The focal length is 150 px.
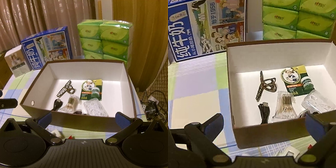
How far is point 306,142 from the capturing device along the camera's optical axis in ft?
1.094

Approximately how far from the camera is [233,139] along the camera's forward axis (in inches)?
13.42

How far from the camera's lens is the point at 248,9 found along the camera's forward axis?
134.2cm

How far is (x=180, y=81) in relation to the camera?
0.454m

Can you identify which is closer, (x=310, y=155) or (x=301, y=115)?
(x=310, y=155)

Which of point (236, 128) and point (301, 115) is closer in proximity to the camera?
point (236, 128)

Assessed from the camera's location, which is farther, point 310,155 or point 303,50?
point 303,50

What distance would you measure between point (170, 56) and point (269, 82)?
38.3cm

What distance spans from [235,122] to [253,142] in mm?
81

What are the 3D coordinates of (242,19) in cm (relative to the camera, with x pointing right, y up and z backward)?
(-3.6, 21.5, -46.7)

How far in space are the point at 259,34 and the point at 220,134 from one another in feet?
1.480

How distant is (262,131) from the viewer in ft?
0.840

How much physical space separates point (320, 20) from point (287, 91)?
272 mm

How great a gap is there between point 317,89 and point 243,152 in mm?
290

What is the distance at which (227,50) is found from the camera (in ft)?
1.248

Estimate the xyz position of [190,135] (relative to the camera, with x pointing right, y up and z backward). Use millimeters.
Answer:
(-38, -31, -82)

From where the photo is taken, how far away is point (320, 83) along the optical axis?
0.451 m

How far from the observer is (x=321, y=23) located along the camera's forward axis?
448 millimetres

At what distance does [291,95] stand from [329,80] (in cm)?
18.4

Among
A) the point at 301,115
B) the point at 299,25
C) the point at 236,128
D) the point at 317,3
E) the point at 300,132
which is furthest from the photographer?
the point at 299,25

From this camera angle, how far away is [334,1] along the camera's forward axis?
365mm

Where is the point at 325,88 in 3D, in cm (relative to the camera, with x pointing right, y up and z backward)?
(23.5, -1.7, -43.9)

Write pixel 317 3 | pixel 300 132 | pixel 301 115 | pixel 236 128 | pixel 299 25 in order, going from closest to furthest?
pixel 236 128 → pixel 300 132 → pixel 301 115 → pixel 317 3 → pixel 299 25
